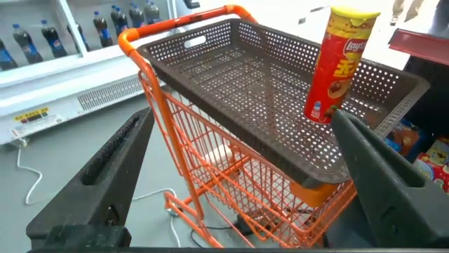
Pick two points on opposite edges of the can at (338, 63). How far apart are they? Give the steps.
True size ≈ 6.3 cm
Edges: (318, 55), (355, 70)
Size in pixels = √((355 − 318)² + (70 − 55)²) = 40 px
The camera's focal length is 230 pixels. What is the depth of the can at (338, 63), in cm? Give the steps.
Distance = focal length × true size / size in pixels = 230 × 6.3 / 40 = 36.2 cm
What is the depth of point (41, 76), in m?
1.298
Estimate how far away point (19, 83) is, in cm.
127.4
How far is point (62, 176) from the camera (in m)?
1.248
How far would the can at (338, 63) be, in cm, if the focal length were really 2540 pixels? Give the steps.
Distance = focal length × true size / size in pixels = 2540 × 6.3 / 40 = 400.1 cm
